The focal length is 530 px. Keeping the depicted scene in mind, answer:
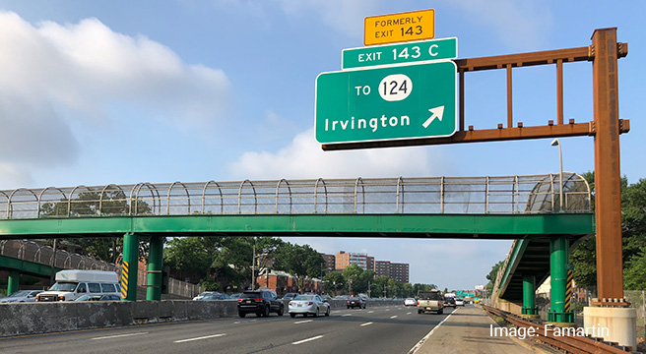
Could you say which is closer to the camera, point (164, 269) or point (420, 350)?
point (420, 350)

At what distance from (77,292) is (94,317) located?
382 inches

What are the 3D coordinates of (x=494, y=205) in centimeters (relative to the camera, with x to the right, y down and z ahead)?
(827, 135, 2544)

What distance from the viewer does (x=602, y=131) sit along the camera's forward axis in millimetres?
16062

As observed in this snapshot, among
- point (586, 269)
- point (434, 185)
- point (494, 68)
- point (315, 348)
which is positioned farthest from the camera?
point (586, 269)

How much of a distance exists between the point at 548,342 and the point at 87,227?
24711mm

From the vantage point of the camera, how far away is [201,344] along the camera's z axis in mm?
14180

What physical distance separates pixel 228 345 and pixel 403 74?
9.57 meters

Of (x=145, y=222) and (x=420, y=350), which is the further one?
(x=145, y=222)

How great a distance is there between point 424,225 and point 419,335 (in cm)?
696

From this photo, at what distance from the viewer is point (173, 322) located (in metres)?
25.9

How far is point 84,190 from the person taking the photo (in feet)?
98.6

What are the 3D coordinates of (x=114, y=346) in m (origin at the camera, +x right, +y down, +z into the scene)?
(-5.25, 4.28, 13.32)

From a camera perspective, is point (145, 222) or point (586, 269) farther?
point (586, 269)

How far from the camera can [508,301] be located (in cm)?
5497

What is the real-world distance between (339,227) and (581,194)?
11538 millimetres

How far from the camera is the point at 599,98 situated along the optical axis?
16.3m

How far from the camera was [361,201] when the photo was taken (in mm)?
26719

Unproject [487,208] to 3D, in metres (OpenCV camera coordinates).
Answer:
(7.92, 1.54, 25.38)

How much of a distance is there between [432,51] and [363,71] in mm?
2249

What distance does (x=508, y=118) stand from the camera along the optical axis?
16.2 m

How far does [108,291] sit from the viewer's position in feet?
104

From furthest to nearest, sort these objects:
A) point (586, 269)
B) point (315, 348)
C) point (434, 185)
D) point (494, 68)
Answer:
point (586, 269) → point (434, 185) → point (494, 68) → point (315, 348)
